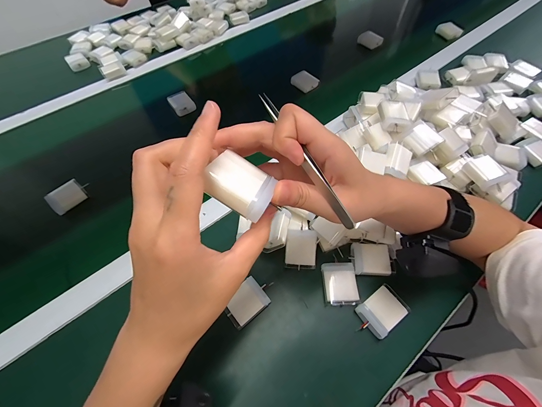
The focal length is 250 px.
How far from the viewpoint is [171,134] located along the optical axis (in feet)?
5.064

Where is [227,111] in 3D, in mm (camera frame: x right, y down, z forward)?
(-237, -507, 1370)

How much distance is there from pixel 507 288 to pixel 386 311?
0.120 meters

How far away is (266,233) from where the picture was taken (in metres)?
0.179

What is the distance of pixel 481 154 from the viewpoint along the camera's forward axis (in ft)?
1.255

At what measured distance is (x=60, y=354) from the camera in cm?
35.2

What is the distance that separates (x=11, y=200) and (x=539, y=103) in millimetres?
2029

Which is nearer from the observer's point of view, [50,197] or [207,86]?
[50,197]

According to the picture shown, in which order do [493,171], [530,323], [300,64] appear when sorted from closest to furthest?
1. [530,323]
2. [493,171]
3. [300,64]

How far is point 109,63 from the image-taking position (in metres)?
0.590

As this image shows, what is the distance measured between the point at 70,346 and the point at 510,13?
1401 millimetres

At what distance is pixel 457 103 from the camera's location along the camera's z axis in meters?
0.422

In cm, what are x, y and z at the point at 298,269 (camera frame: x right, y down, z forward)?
(3.7, 9.0, 33.5)

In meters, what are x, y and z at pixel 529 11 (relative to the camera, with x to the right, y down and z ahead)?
(0.803, -0.594, 0.773)

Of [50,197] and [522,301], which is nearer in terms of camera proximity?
[522,301]

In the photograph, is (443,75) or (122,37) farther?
(122,37)

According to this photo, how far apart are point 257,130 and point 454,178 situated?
13.94 inches

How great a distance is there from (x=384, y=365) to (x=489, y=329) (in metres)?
0.179

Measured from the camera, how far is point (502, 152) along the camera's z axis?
16.17 inches

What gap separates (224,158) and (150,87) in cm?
139.8

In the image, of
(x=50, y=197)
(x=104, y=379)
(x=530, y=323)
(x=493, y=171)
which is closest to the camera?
(x=104, y=379)

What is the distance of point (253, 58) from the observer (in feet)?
4.086

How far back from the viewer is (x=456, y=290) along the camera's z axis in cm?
31.7
